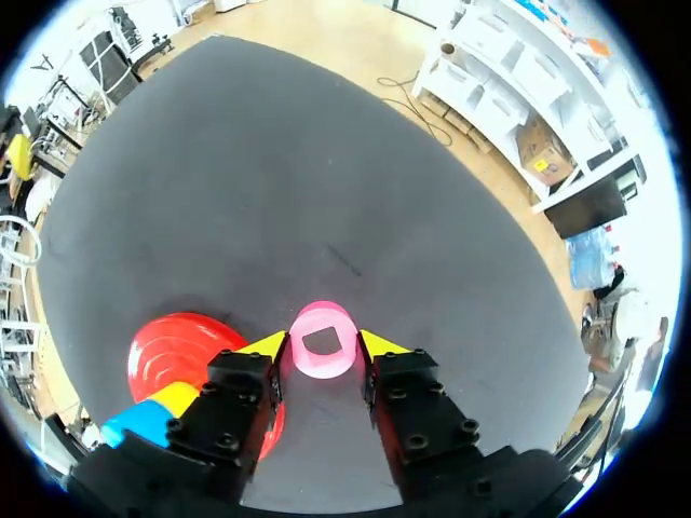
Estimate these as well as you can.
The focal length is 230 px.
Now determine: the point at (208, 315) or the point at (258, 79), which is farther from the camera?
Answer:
the point at (258, 79)
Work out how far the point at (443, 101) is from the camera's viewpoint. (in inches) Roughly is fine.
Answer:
41 in
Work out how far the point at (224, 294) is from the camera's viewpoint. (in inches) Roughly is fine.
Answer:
7 in
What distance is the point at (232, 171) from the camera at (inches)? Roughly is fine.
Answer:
8 in
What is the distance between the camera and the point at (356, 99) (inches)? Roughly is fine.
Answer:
9 in
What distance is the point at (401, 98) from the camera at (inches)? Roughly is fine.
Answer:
44 in
